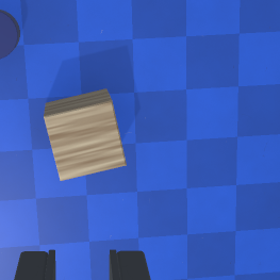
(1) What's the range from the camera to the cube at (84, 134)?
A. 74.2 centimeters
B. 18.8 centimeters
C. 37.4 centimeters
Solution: C
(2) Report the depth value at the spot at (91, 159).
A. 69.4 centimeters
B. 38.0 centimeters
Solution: B
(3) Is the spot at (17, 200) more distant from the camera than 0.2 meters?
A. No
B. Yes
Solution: B
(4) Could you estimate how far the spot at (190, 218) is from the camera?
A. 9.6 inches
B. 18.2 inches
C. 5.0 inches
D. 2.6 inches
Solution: B
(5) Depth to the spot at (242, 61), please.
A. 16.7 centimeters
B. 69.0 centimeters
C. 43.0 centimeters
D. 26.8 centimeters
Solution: C
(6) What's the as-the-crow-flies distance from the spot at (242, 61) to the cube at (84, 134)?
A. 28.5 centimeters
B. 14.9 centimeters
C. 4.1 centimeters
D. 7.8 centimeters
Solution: B
